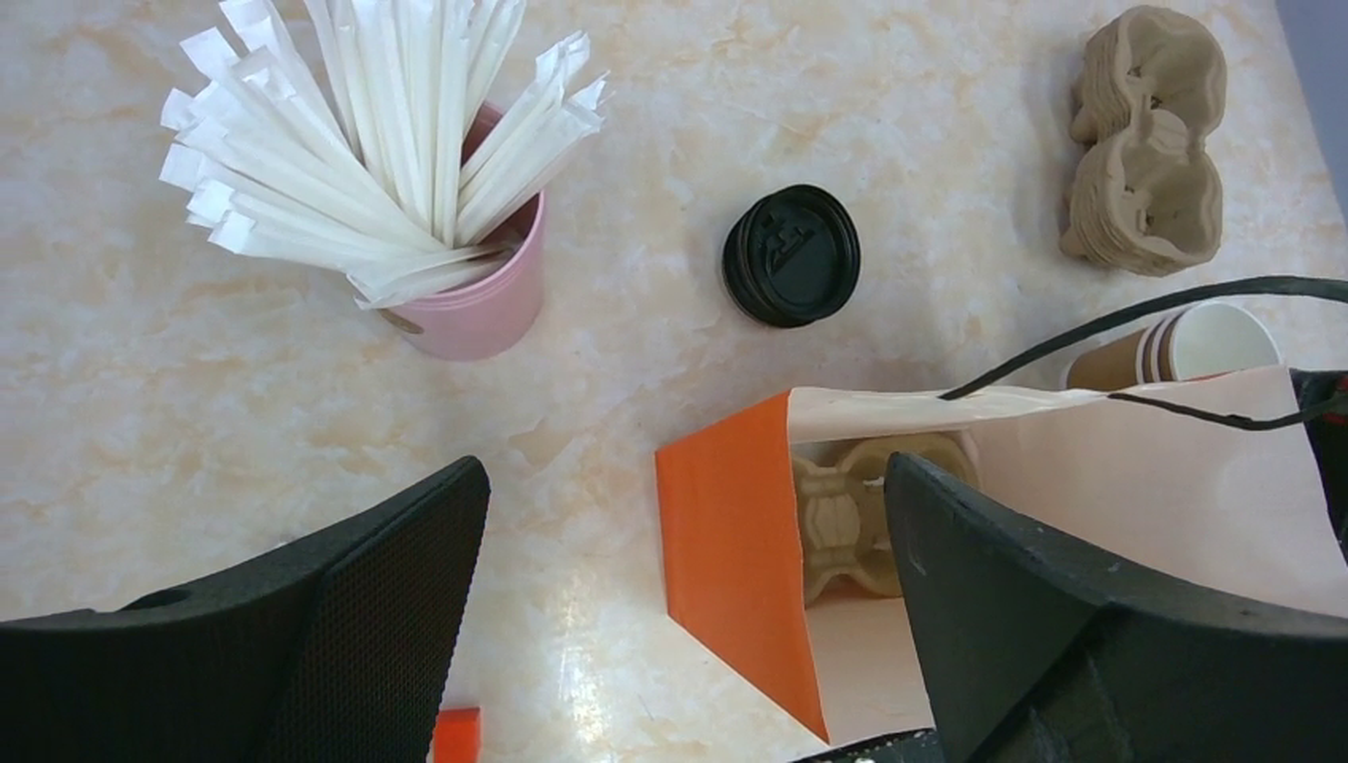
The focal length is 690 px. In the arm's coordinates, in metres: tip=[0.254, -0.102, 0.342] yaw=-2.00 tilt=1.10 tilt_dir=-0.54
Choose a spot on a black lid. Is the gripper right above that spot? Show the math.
Black lid: pixel (794, 245)
Going straight down, the gripper lands at: (583, 512)
Gap right in the picture: about 0.136 m
Gap up in the picture: about 0.182 m
Picture right, in the arm's axes = (cos(yaw), sin(yaw)) = (cos(-2.00), sin(-2.00)) = (-0.416, -0.909)
Picture up, in the arm's axes = (-sin(yaw), cos(yaw)) = (0.909, -0.416)
Move = gap right * picture right + gap up * picture up = 0.136 * (-0.416, -0.909) + 0.182 * (0.909, -0.416) = (0.109, -0.199) m
Goal = tip + move = (0.254, -0.102) + (0.109, -0.199) = (0.363, -0.301) m
Distance to move = sqrt(0.109^2 + (-0.199)^2) = 0.227 m
Lined up (within 0.02 m)? 0.227 >= 0.02, so no
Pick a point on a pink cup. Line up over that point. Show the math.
Pink cup: pixel (461, 325)
Going straight down, the gripper lands at: (583, 512)
Gap right in the picture: about -0.075 m
Gap up in the picture: about 0.095 m
Picture right, in the arm's axes = (cos(yaw), sin(yaw)) = (cos(-2.00), sin(-2.00)) = (-0.416, -0.909)
Picture up, in the arm's axes = (-sin(yaw), cos(yaw)) = (0.909, -0.416)
Move = gap right * picture right + gap up * picture up = -0.075 * (-0.416, -0.909) + 0.095 * (0.909, -0.416) = (0.118, 0.029) m
Goal = tip + move = (0.254, -0.102) + (0.118, 0.029) = (0.372, -0.073) m
Distance to move = sqrt(0.118^2 + 0.029^2) = 0.122 m
Lined up before the move (within 0.02 m)? 0.122 >= 0.02, so no
